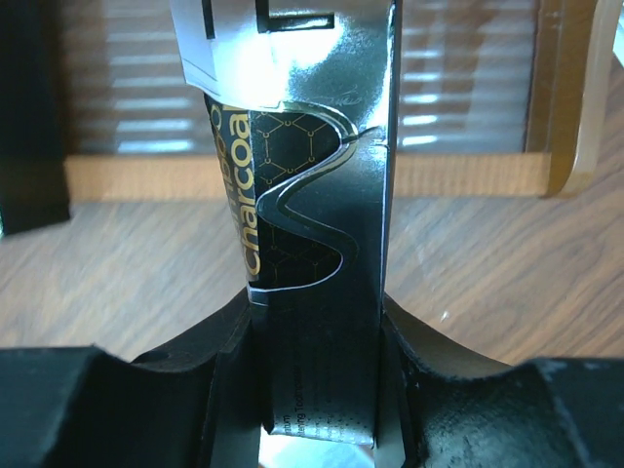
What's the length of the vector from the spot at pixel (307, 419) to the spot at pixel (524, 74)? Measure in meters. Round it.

0.19 meters

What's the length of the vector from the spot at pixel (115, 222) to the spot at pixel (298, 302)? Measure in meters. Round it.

0.15 meters

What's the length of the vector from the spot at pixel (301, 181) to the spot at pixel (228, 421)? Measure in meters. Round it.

0.05 meters

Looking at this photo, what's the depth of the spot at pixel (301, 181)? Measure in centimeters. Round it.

9 centimeters

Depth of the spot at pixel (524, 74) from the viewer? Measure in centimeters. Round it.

19 centimeters

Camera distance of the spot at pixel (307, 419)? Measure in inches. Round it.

4 inches

